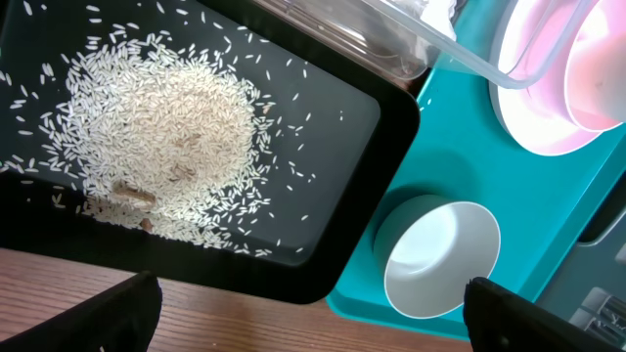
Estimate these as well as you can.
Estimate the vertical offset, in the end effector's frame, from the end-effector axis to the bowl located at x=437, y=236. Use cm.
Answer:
down by 13 cm
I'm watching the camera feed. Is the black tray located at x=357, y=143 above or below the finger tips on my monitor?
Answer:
above
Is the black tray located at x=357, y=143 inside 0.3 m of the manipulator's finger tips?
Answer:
yes
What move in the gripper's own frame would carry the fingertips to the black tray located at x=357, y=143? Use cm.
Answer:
right by 4 cm, down by 2 cm and forward by 19 cm
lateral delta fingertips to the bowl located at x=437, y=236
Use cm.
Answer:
right by 13 cm
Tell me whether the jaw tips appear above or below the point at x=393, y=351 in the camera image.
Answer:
above
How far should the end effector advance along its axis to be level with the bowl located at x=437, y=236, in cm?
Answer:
roughly 20 cm
